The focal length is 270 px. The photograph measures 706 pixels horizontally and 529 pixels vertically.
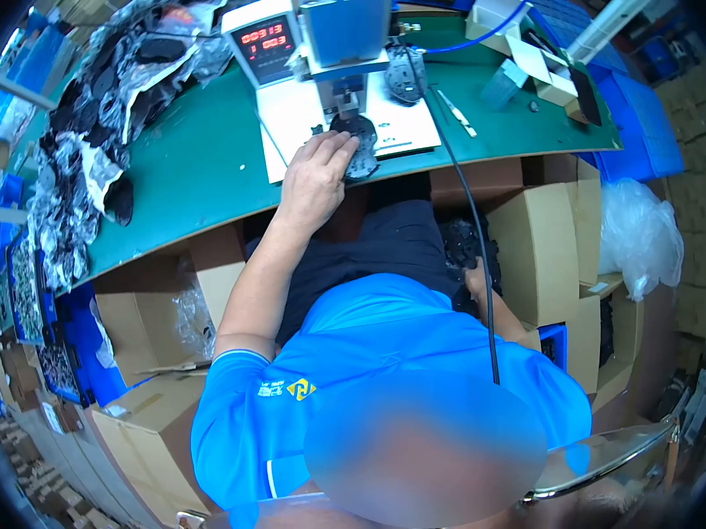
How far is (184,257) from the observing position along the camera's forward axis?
115.6cm

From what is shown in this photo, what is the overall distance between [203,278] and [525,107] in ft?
3.336

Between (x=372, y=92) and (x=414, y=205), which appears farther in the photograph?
(x=414, y=205)

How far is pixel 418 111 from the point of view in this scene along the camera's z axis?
1.386 ft

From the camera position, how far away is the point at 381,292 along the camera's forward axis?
430mm

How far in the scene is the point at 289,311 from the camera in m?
0.565

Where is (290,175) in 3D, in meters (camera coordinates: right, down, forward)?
(-0.087, -0.124, 0.359)

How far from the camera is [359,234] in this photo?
608 mm

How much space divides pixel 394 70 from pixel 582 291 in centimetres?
93.2

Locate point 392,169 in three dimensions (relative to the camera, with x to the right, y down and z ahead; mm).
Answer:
(68, -165, 448)

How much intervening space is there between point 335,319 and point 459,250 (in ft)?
2.548

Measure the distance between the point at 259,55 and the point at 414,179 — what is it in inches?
18.95

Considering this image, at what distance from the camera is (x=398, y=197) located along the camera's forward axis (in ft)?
2.185

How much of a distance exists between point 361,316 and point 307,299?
0.700ft

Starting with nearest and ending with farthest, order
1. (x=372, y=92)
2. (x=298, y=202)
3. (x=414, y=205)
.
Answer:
1. (x=298, y=202)
2. (x=372, y=92)
3. (x=414, y=205)

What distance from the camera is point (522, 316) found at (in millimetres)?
870

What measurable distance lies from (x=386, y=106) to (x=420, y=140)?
0.087 metres

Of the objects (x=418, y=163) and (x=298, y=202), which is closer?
(x=298, y=202)

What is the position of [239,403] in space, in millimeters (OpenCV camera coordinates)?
(-119, 147, 240)

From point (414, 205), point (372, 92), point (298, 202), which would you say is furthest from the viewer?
point (414, 205)

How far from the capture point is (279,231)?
37.3 centimetres

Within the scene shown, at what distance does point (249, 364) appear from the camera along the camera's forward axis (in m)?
0.322
